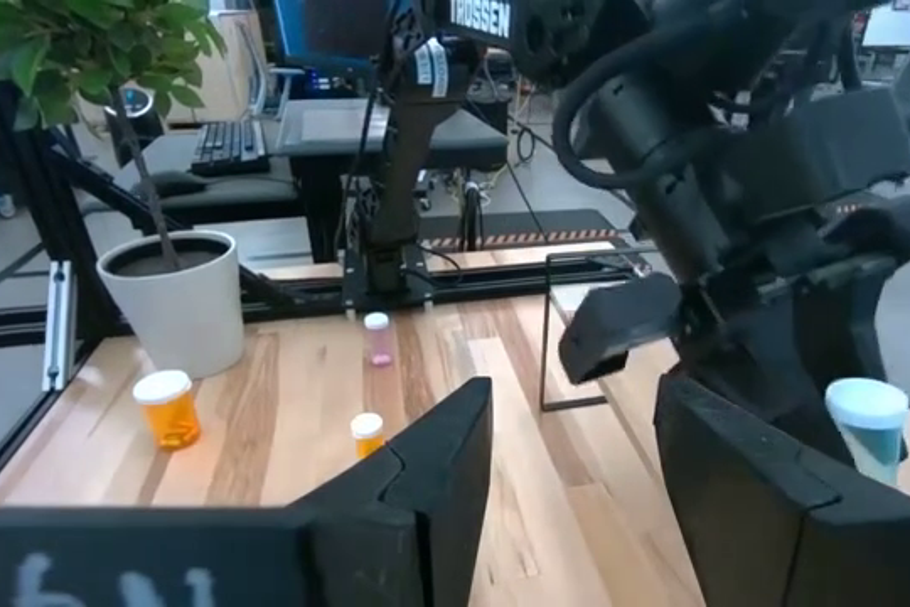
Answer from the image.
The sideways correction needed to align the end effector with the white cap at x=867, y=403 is 124 mm to the right.
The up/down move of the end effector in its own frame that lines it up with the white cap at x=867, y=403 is 55 mm down.
